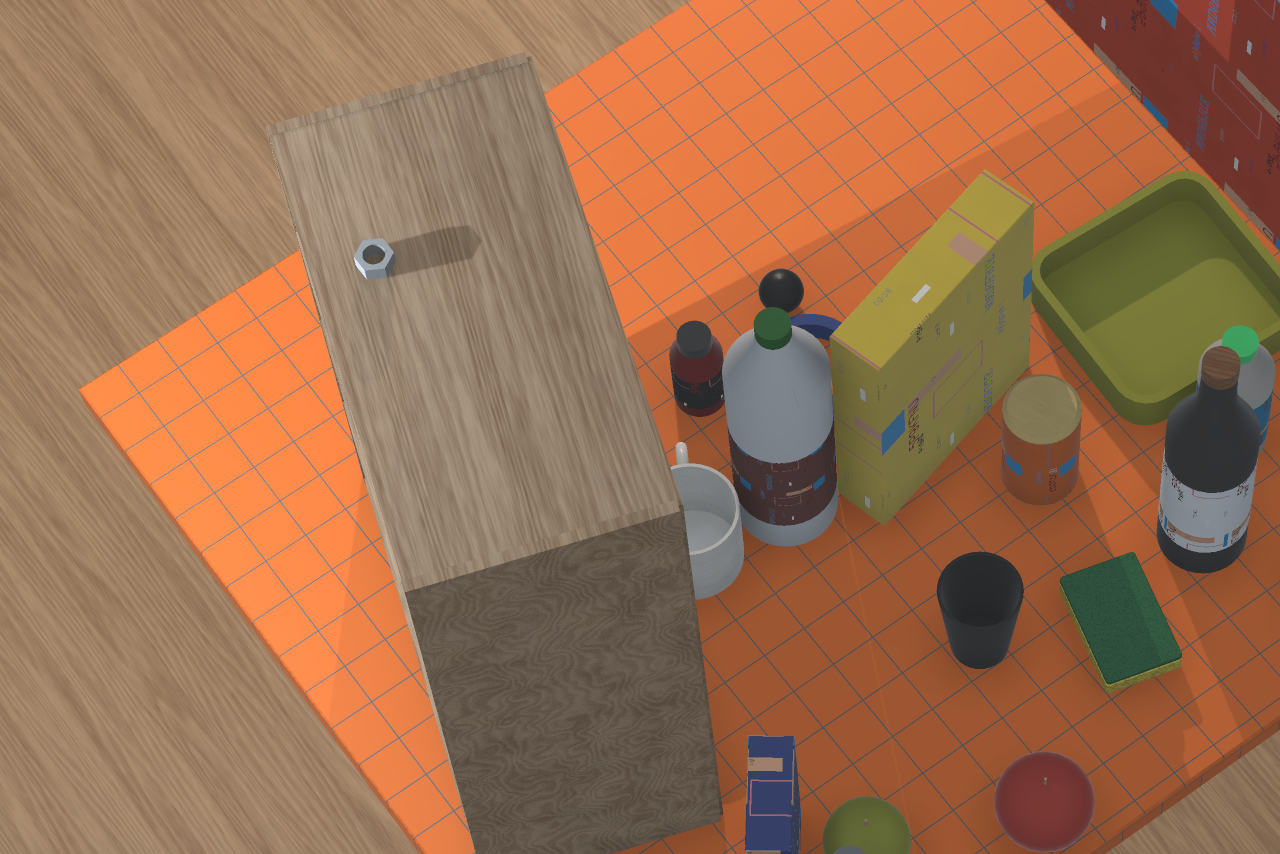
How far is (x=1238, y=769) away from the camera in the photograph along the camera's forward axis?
14.302 ft

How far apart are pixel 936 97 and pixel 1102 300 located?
0.844 ft

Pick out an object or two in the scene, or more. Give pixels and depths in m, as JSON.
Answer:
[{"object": "sponge", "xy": [1120, 622], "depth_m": 3.462}, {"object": "bottle", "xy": [697, 370], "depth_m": 3.540}]

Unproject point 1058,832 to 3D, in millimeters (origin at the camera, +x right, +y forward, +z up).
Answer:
(337, 3344, -326)

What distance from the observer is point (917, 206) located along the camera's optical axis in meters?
3.69

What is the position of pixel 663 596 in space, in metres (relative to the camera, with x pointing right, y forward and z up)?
(0.017, 3.036, -0.124)

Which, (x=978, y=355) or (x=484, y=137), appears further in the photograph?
(x=978, y=355)

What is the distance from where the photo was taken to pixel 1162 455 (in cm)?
355.9

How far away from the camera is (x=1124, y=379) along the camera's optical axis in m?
3.59

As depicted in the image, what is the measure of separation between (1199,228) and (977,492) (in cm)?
32.5

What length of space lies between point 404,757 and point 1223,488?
716 mm

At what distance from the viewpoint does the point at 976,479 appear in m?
3.56

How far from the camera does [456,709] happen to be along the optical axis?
3.10 meters

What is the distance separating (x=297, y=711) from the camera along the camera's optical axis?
4464 mm

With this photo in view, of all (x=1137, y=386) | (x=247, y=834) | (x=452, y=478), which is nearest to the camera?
(x=452, y=478)

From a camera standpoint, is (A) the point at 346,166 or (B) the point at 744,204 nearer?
(A) the point at 346,166

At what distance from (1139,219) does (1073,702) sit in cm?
46.7

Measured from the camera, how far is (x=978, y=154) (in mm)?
3712
